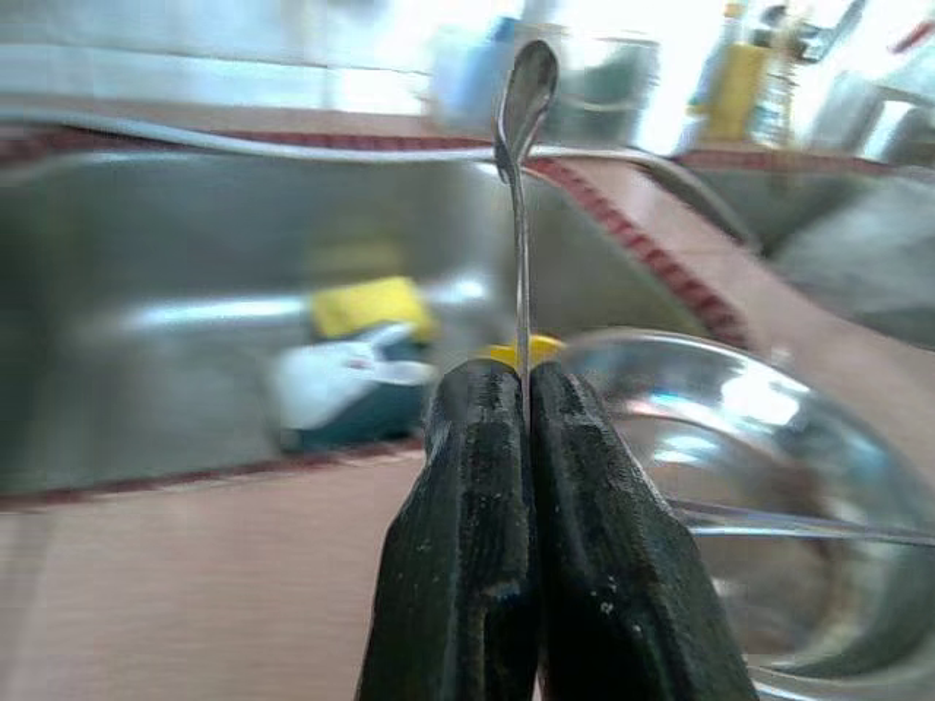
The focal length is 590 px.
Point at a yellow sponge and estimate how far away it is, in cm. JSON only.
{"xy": [342, 310], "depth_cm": 49.3}
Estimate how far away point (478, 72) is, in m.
0.480
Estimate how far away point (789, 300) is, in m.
0.360
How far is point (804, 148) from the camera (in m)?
0.656
